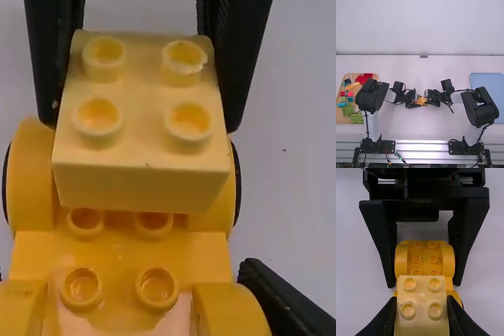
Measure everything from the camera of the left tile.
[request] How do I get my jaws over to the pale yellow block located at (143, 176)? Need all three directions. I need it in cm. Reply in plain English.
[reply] About 0.4 centimetres to the right, 3.7 centimetres up and 1.0 centimetres back.
